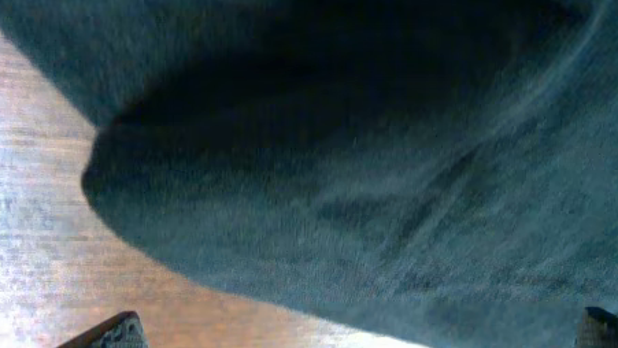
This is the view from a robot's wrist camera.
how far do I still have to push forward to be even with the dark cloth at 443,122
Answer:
approx. 0.8 in
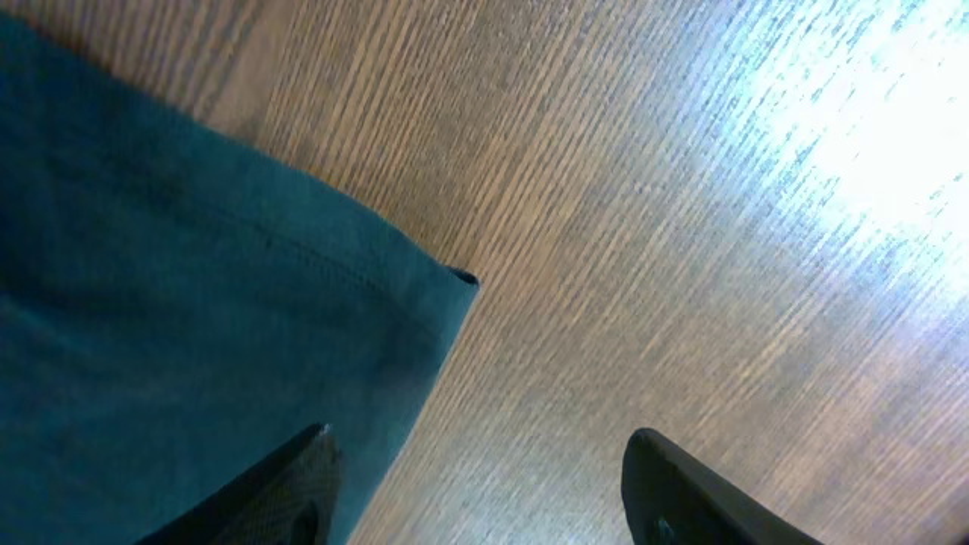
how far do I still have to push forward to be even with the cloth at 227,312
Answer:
approx. 3.0 in
